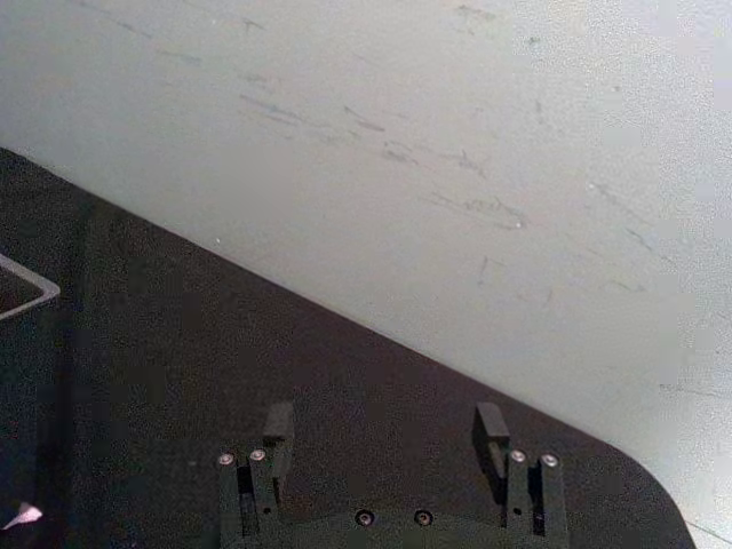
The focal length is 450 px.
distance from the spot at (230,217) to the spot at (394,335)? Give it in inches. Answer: approx. 8.0in
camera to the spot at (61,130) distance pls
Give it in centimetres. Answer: approx. 47.9cm
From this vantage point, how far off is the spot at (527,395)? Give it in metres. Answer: approx. 0.434m
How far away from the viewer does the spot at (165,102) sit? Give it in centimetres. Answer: approx. 43.3cm
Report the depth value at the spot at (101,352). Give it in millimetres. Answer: approx. 305mm
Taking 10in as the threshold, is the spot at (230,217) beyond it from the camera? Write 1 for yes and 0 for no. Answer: 1
